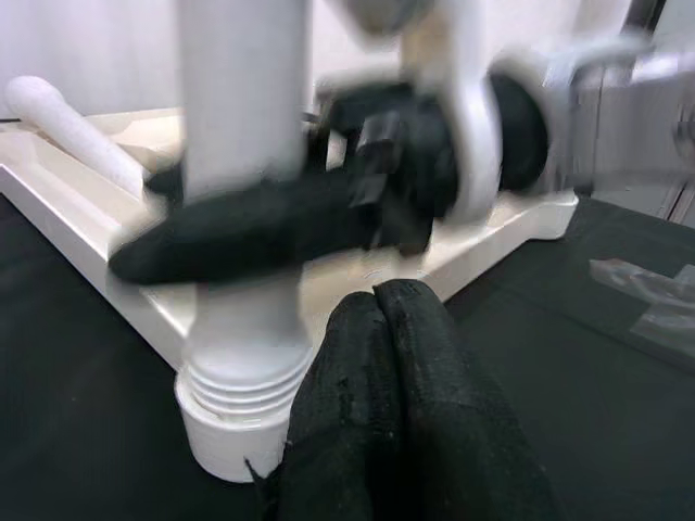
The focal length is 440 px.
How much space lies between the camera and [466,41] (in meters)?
0.12

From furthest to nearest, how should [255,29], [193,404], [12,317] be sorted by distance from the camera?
1. [12,317]
2. [193,404]
3. [255,29]

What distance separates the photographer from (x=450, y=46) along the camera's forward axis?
12.6 cm

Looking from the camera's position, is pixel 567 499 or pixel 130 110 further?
pixel 130 110

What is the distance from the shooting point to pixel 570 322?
0.30 meters

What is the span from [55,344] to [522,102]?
25.1 cm

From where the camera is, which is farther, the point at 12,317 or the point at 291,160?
the point at 12,317

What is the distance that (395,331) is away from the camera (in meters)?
0.07

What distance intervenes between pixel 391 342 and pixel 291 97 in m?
0.08

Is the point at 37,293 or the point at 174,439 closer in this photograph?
the point at 174,439

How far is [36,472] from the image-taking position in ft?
0.56

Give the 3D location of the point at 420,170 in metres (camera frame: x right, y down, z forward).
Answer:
(0.020, -0.026, 0.130)

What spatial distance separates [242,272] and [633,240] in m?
0.45

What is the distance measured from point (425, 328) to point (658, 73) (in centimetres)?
11.8

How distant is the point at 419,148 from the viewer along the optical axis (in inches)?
5.07

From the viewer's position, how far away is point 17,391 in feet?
0.68

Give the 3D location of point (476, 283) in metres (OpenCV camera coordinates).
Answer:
(0.093, 0.019, 0.331)

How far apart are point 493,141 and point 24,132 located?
1.389 feet

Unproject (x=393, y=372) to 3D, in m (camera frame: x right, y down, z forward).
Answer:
(0.006, 0.017, 0.066)

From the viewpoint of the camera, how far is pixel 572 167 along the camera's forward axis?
146 mm

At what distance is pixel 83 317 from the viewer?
0.26m

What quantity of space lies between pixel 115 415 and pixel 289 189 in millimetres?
148

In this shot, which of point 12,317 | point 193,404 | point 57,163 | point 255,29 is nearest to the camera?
point 255,29
